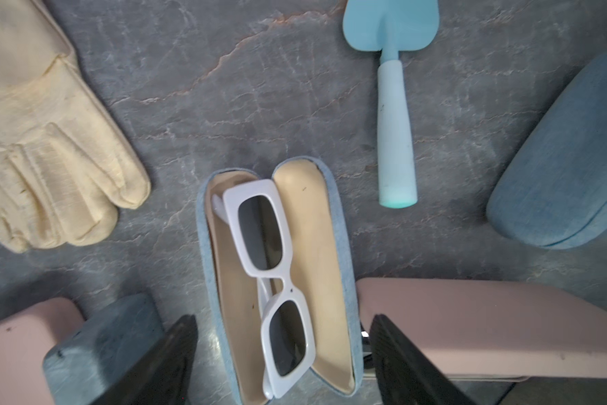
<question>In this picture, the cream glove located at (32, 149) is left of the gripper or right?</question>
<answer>left</answer>
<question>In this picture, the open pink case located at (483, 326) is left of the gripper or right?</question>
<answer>right</answer>
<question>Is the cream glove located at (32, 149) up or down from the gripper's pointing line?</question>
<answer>up</answer>
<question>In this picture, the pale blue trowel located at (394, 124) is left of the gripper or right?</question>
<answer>right</answer>
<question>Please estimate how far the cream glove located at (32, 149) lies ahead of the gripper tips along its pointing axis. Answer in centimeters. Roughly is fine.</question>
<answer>11 centimeters</answer>
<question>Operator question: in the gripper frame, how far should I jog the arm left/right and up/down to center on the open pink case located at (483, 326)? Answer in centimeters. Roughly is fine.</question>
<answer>right: 11 centimeters, down: 3 centimeters</answer>
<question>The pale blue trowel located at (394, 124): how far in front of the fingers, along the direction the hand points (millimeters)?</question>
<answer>111 millimeters</answer>
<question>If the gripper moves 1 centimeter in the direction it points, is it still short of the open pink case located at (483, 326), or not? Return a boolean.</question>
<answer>true</answer>
